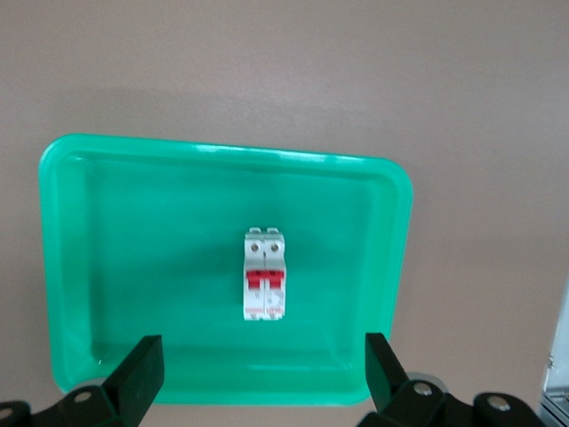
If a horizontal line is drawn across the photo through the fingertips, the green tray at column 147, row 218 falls above it.
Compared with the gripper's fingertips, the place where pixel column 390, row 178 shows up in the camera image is higher.
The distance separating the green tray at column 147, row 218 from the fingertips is 9 inches.
